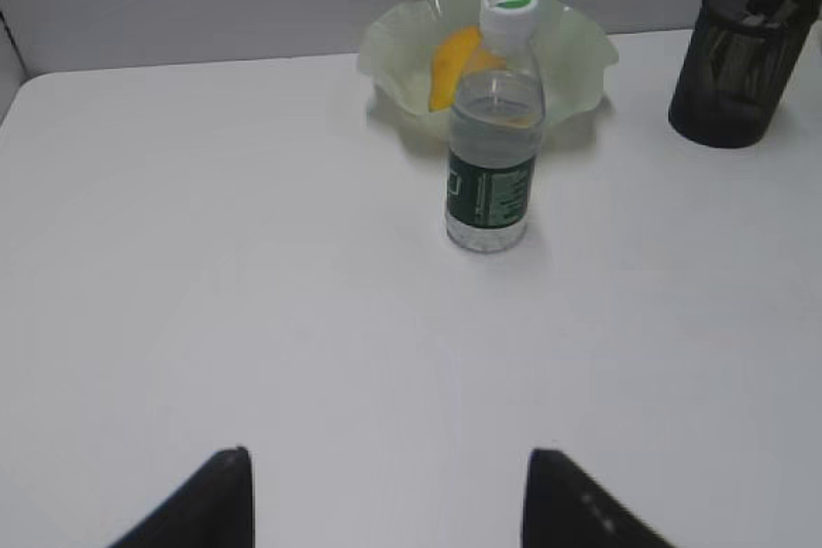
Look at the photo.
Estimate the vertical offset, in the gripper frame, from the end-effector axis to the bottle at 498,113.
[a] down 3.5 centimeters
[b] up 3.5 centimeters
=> b
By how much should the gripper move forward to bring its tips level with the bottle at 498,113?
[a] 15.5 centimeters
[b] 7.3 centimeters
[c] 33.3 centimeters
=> c
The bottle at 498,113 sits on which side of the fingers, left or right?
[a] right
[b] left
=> a
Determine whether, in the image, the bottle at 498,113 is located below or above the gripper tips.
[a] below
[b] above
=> b
